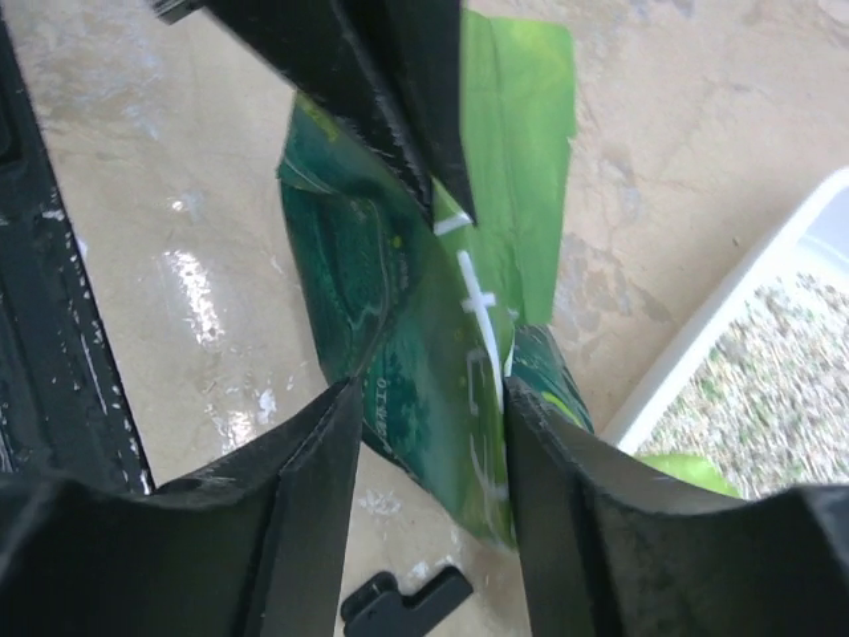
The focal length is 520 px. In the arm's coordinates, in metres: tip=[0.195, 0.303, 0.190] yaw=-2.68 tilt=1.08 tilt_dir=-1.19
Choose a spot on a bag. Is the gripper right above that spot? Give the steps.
Bag: pixel (425, 299)
Spot straight below the gripper: (420, 395)
Offset right in the picture ≈ 0.000 m
Offset up in the picture ≈ 0.029 m
Picture right, in the arm's axes = (cos(yaw), sin(yaw)) = (cos(-2.68), sin(-2.68)) = (-0.895, -0.445)
Picture up, in the arm's axes = (-sin(yaw), cos(yaw)) = (0.445, -0.895)
Move = offset right × picture right + offset up × picture up = 0.000 × (-0.895, -0.445) + 0.029 × (0.445, -0.895) = (0.013, -0.026) m
Goal = tip + move = (0.195, 0.303) + (0.013, -0.026) = (0.208, 0.277) m
Length of the move = √(0.013² + (-0.026)²) = 0.029 m
Lined up (within 0.02 m)? 0.029 ≥ 0.02, so no
